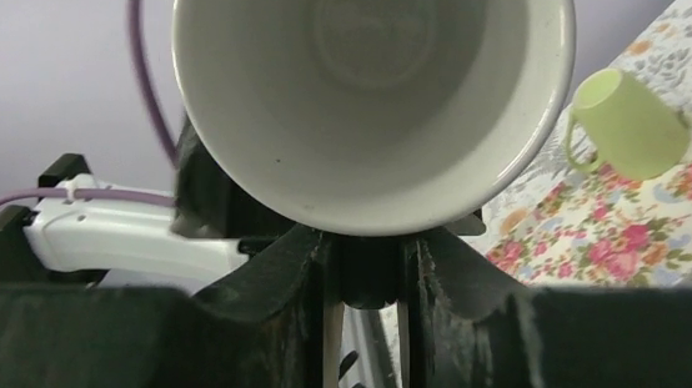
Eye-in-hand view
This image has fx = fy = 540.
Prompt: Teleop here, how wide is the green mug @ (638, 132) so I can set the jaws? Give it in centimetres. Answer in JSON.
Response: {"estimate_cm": 11.7}

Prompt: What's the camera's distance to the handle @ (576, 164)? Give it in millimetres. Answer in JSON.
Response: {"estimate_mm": 648}

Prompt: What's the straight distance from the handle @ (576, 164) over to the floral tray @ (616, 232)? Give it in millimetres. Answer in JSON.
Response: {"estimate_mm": 129}

